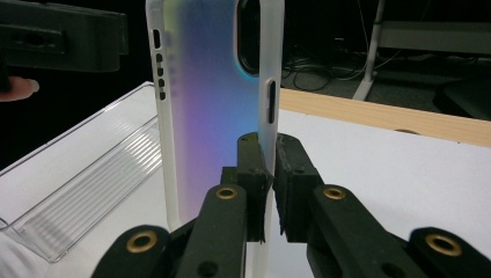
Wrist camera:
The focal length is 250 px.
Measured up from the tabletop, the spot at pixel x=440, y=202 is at zero inches.
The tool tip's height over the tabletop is seven inches.
